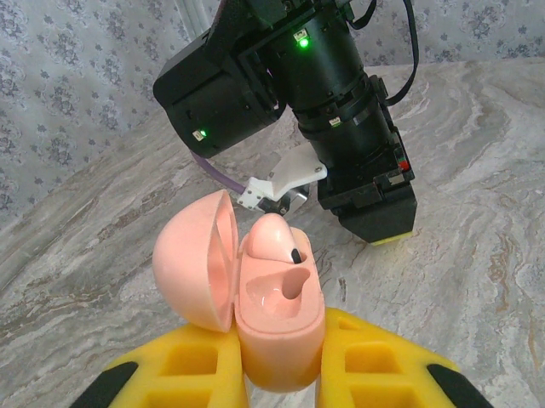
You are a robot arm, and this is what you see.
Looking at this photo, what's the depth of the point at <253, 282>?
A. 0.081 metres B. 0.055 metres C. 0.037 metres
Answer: A.
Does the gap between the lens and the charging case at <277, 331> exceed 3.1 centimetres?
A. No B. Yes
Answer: B.
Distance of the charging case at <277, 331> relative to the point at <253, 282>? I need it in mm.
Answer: 17 millimetres
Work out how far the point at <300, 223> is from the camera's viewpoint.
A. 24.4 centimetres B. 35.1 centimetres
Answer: B.
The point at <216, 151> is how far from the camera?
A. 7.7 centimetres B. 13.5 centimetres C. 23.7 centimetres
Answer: C.
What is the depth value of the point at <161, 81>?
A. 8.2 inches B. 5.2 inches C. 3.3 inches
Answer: A.
